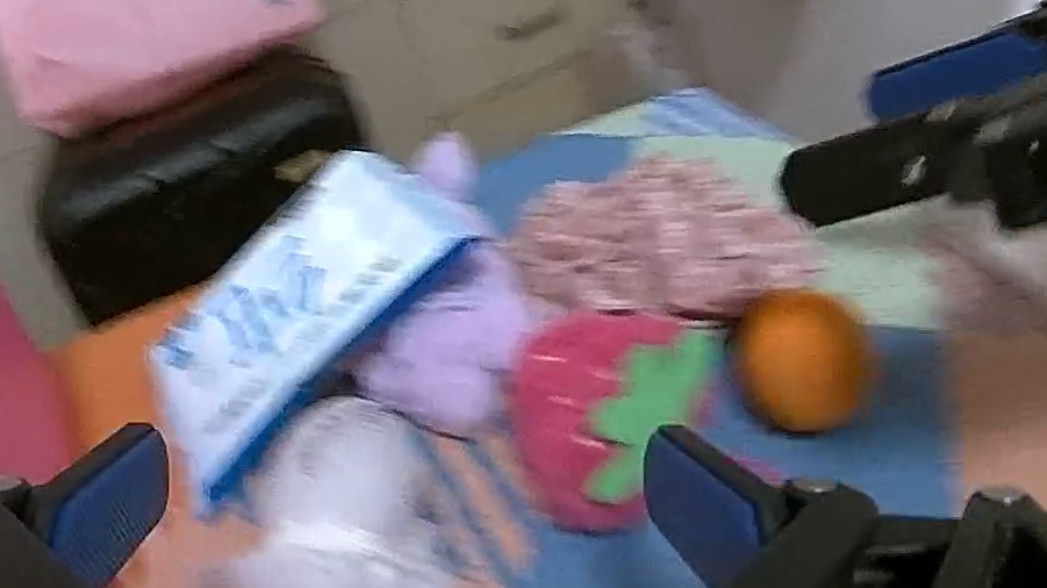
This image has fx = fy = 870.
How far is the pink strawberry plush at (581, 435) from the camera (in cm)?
24.6
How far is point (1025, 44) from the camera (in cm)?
18.6
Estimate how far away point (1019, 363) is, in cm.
23.1
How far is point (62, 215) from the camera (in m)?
0.800
